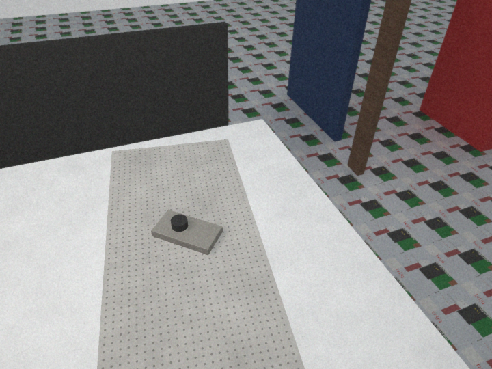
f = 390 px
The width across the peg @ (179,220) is 24 millimetres.
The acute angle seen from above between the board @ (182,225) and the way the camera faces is 69 deg.
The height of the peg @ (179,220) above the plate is 12 millimetres.
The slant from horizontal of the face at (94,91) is 90 deg.
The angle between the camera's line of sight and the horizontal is 40 deg.
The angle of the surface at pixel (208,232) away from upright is 90 deg.
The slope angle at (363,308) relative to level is 0 deg.
